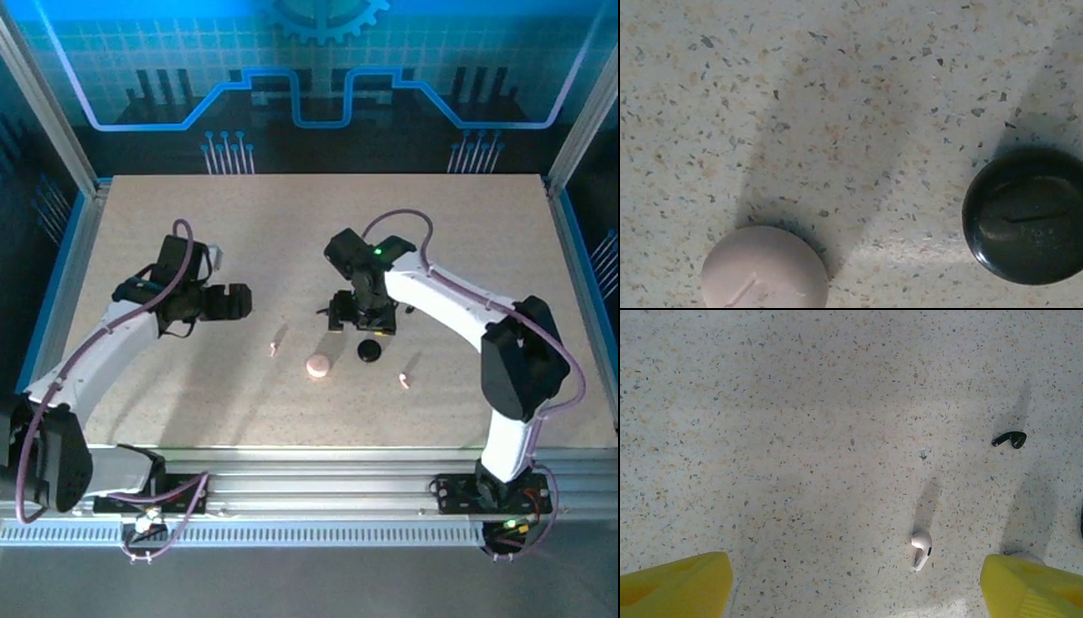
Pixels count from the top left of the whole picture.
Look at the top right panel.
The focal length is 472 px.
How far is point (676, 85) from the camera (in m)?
0.171
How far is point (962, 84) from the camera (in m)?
0.159
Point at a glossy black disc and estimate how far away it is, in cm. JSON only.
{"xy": [1036, 216], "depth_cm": 15.3}
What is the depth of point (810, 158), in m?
0.175
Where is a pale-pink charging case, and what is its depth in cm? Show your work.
Pixel: (764, 283)
Edge pixels: (704, 261), (824, 305)
Span in the image = sqrt((824 - 704)^2 + (305 - 261)^2) = 128 px
True span ≈ 4.9 cm
Distance from the camera = focal length * true span / span in the image = 472 * 4.9 / 128 = 18.1 cm
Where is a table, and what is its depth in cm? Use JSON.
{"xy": [1015, 33], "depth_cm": 15.1}
